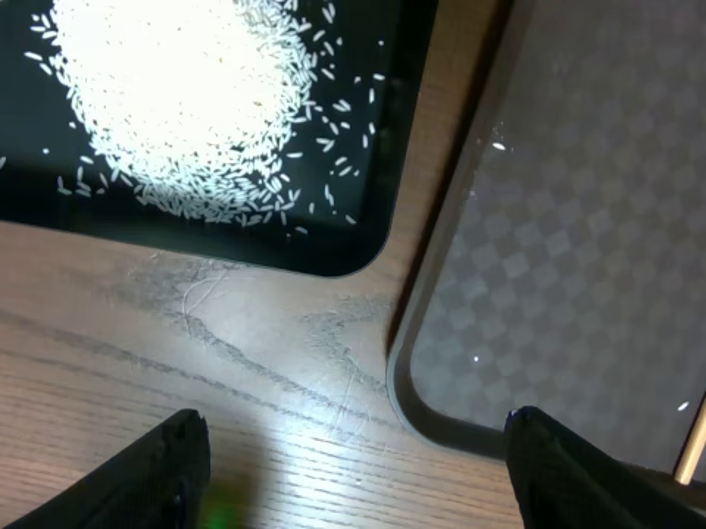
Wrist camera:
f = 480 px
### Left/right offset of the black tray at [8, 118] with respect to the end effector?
6.3 in left

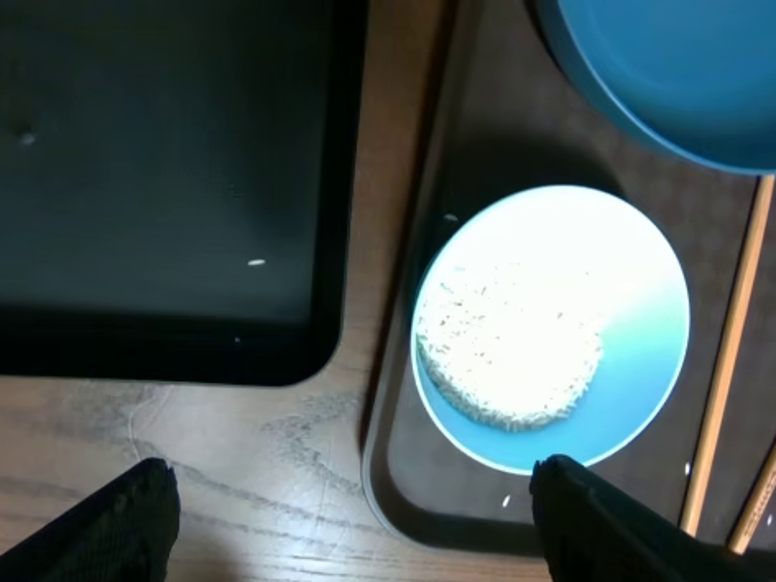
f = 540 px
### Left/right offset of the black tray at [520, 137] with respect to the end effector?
3.1 in right

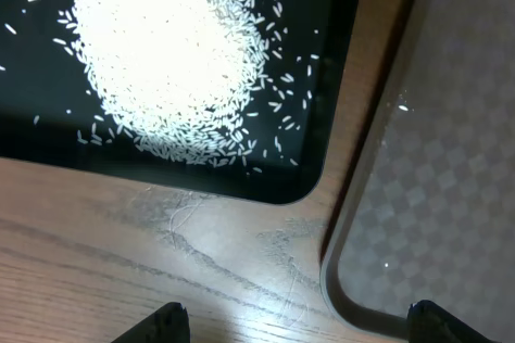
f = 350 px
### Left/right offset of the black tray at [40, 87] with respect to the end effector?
6.3 in left

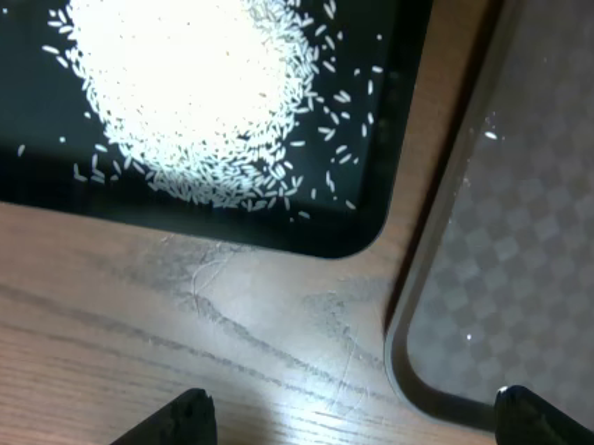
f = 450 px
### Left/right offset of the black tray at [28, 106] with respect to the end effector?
6.2 in left

